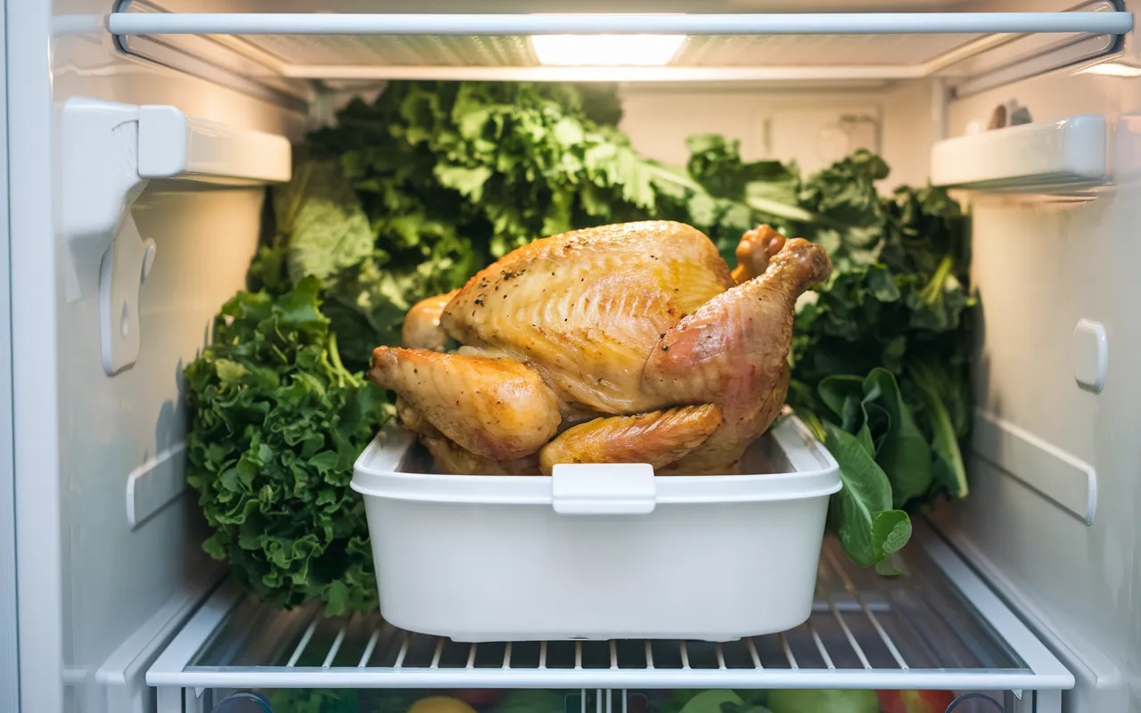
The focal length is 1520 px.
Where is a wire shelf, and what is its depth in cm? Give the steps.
Position in the image: (811, 654)
Edge pixels: (147, 675), (1030, 634)
Span in pixels = √((1030 - 147)² + (675 - 634)²) = 884 px
Physical span ≈ 52.1 cm
Distance = focal length × physical span / span in pixels = 1520 × 52.1 / 884 = 89.6 cm
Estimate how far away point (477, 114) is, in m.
1.07
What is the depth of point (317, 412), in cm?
90.1
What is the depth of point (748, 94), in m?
1.16
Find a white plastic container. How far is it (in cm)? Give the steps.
Position in the image: (599, 544)
Edge pixels: (373, 548), (822, 537)
Span in pixels = √((822 - 373)² + (548 - 537)²) = 449 px
Physical span ≈ 24.4 cm
Distance = focal length × physical span / span in pixels = 1520 × 24.4 / 449 = 82.6 cm
